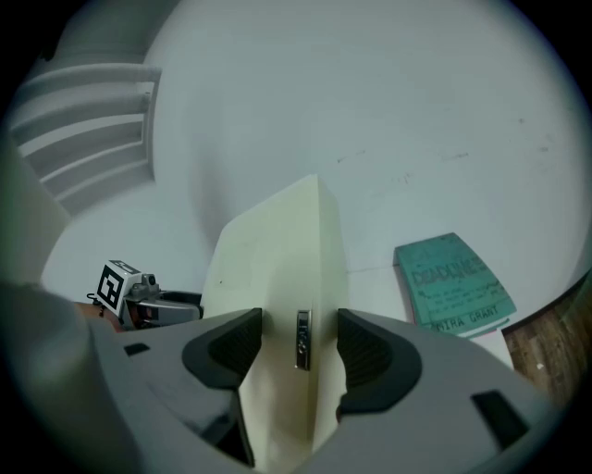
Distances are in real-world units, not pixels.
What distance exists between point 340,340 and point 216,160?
1.874 ft

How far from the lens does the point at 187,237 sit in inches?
29.74

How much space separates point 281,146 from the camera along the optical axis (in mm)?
327

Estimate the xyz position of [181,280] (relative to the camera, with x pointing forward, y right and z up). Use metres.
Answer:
(0.713, -0.726, -0.272)

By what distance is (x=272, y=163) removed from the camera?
14.07 inches

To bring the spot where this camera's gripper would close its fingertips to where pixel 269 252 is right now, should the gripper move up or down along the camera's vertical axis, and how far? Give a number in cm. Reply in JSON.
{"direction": "up", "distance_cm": 3.8}

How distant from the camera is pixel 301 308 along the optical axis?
0.326ft

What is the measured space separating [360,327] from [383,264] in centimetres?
35.8

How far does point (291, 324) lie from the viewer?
0.099 m

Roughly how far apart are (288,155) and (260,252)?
0.299 m

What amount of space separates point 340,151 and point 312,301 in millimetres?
318

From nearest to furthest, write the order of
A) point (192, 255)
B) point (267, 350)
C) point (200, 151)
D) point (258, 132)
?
point (267, 350) → point (258, 132) → point (200, 151) → point (192, 255)

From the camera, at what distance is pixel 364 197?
309mm

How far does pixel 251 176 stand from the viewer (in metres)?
0.401

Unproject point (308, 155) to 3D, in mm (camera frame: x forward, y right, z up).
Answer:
(315, 28, 199)

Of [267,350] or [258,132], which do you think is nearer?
[267,350]

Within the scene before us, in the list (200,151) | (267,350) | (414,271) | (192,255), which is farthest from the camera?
(192,255)

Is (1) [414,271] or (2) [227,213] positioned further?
(2) [227,213]

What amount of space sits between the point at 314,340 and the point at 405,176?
0.350 m

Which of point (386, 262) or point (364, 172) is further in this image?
point (386, 262)

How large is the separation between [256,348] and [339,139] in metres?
0.382

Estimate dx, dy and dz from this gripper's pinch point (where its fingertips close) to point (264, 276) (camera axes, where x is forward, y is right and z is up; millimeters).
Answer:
(19, -24, 16)

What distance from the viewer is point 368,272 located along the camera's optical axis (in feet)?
1.248

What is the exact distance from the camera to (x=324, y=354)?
0.084m

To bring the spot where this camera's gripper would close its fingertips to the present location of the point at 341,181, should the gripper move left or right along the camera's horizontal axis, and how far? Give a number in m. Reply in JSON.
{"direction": "right", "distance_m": 0.114}

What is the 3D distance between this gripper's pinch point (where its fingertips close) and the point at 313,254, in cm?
4.4

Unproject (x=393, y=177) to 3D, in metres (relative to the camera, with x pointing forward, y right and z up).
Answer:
(0.263, 0.215, 0.133)
